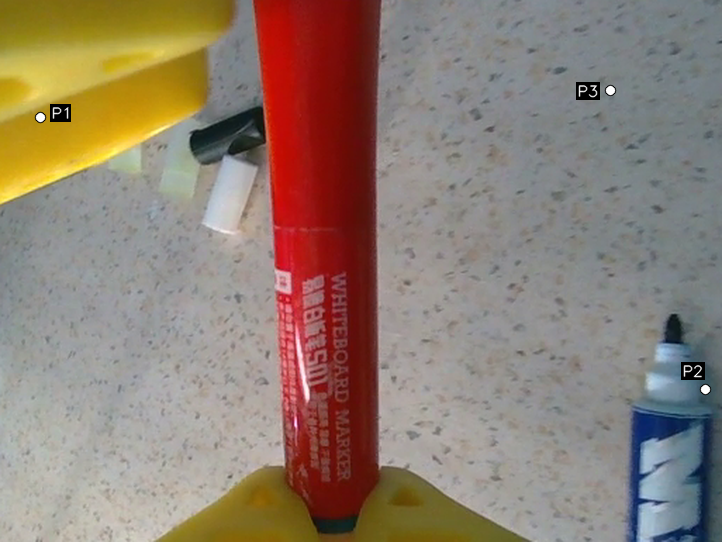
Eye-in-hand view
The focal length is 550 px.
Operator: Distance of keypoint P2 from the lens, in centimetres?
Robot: Roughly 15.3 cm.
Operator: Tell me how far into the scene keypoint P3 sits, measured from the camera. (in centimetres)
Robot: Roughly 17.0 cm.
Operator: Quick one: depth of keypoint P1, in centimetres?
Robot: Roughly 9.8 cm.
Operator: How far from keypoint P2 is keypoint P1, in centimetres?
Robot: Roughly 17.4 cm.
